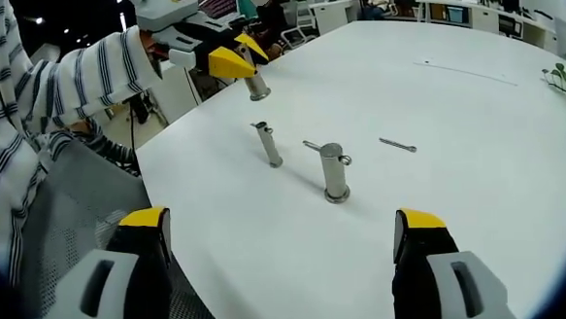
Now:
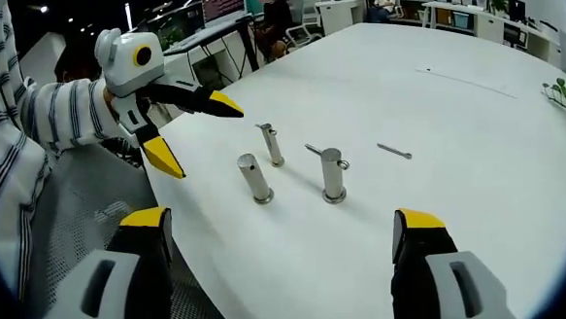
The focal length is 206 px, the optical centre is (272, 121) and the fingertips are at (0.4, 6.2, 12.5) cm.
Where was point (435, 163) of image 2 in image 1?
[439, 156]
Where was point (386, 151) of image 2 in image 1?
[389, 145]
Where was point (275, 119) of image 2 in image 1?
[270, 117]
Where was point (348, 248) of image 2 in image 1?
[350, 249]
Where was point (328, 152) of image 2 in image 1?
[328, 147]
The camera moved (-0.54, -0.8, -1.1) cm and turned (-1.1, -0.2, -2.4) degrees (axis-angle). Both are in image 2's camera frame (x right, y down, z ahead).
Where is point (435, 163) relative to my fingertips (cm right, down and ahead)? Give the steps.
Match in image 1: (439, 156)
Lens distortion: too large to triangulate
Estimated depth ≈ 19.6 cm
Right of the camera ≈ 20.6 cm
Down from the camera ≈ 5.3 cm
Offset = (right, down, depth) − fingertips = (20.6, 5.3, 19.6) − (0.4, 6.2, 12.5) = (20.2, -0.9, 7.1) cm
If I closed now, would that point be between the fingertips? no
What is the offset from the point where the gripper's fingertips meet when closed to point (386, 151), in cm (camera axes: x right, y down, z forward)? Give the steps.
Match in image 1: (389, 145)
Lens distortion: too large to triangulate
Estimated depth ≈ 24.2 cm
Right of the camera ≈ 15.2 cm
Down from the camera ≈ 4.0 cm
Offset = (right, down, depth) − fingertips = (15.2, 4.0, 24.2) − (0.4, 6.2, 12.5) = (14.8, -2.2, 11.7) cm
If I closed now, would that point be between the fingertips? no
